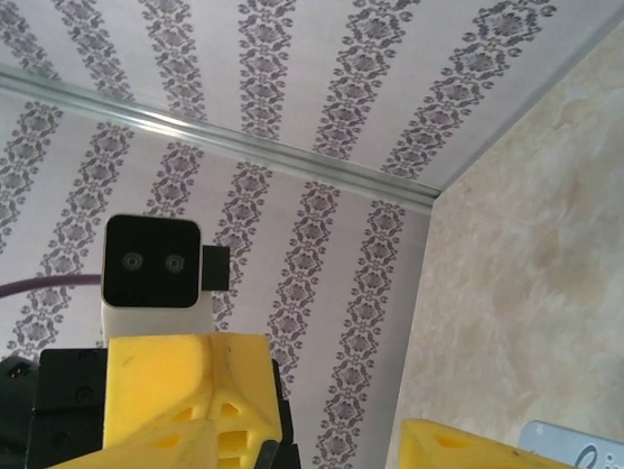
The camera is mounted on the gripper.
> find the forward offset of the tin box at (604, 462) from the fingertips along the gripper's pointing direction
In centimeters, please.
7 centimeters from the fingertips.
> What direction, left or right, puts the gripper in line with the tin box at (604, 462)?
From what I can see, right.
